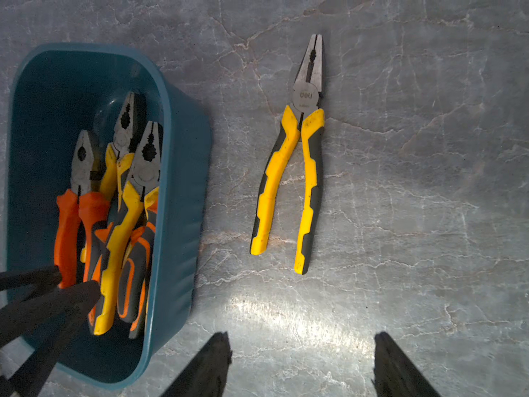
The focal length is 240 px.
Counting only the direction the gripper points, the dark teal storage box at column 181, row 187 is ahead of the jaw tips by 11 cm.
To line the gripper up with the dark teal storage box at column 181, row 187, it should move 9 cm left and 2 cm up.
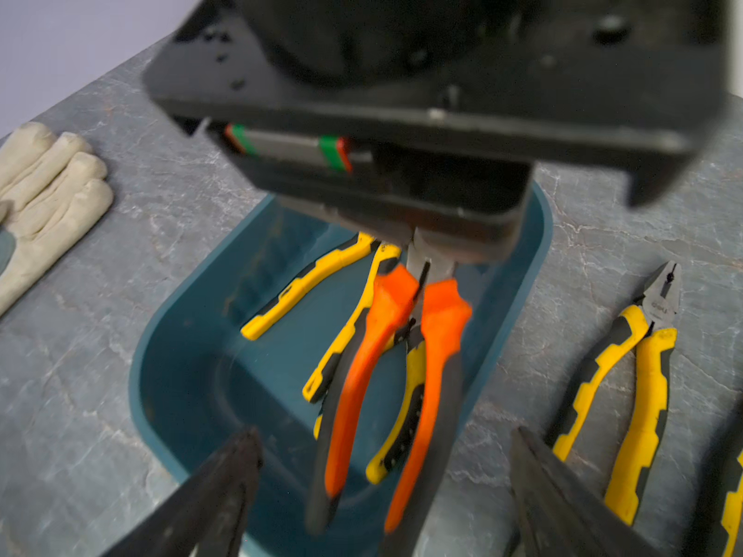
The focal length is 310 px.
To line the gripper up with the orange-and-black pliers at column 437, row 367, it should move 2 cm right and 1 cm up.
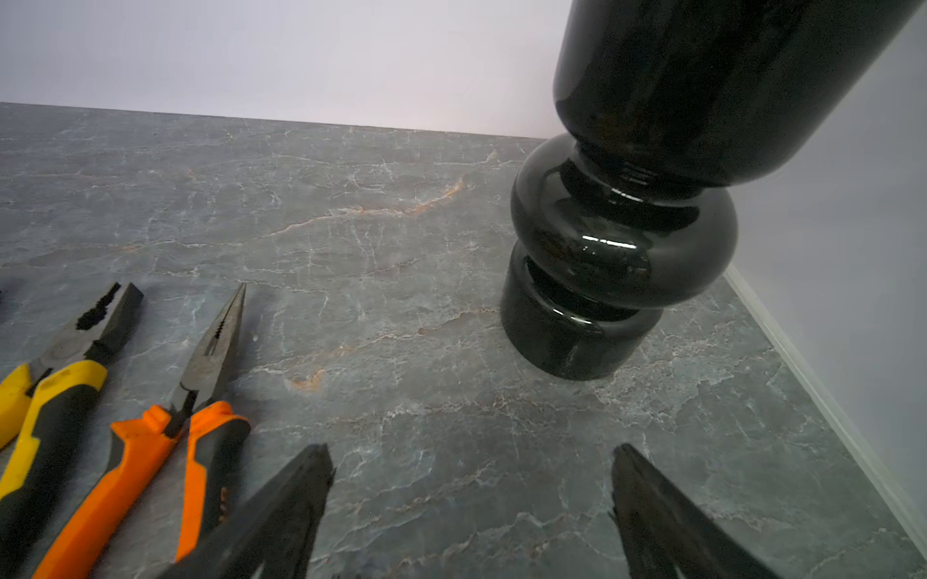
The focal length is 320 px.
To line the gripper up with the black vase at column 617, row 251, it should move 6 cm right and 4 cm up.
